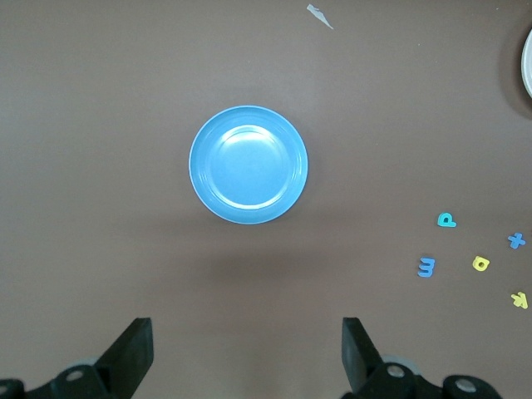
[request] If the gripper moves 19 centimeters in the direction it points, is it still short of the blue plate seen at (248, 164), or not?
[reply] yes
[request] Left or right of the claw is the blue plate seen at (248, 164)?
[reply] left
[request] Looking through the wrist camera, do I go up or down to face the blue plate seen at (248, 164) head-on?
[reply] up
